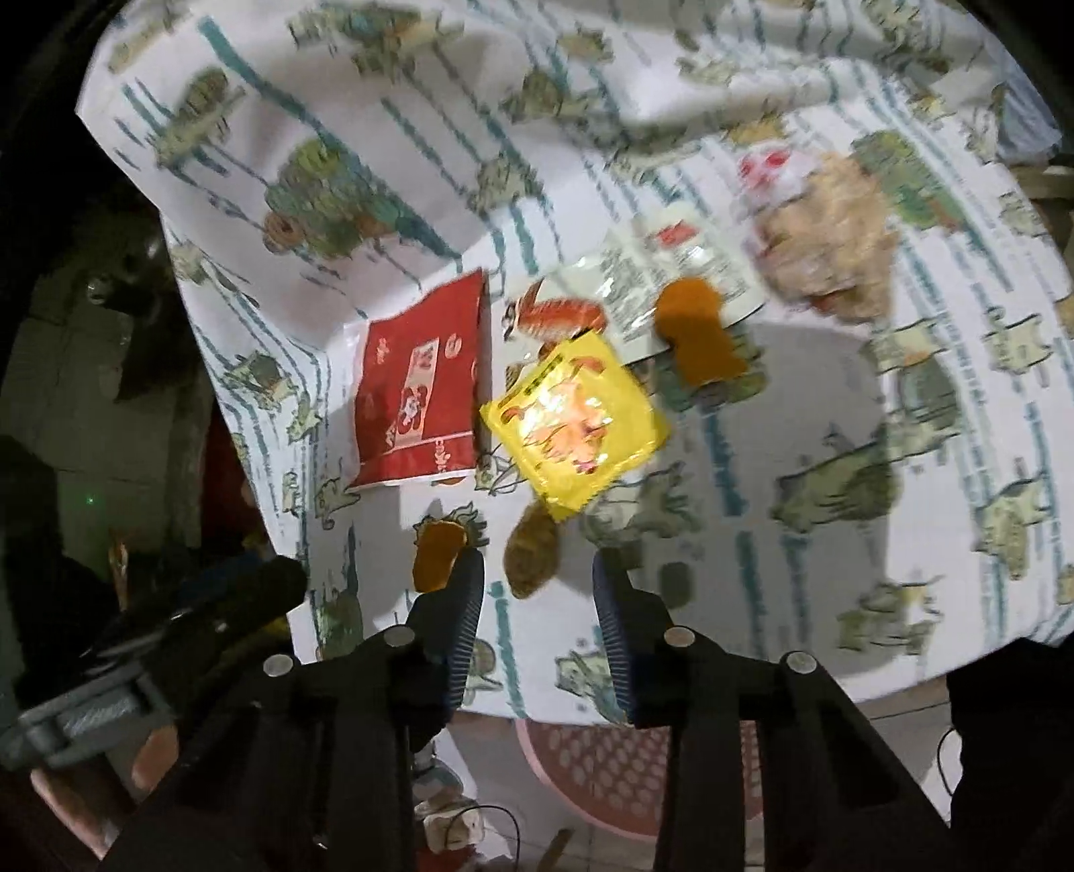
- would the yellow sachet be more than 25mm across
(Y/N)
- Y
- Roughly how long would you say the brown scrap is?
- 38mm
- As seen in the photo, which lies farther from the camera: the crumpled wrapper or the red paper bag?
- the red paper bag
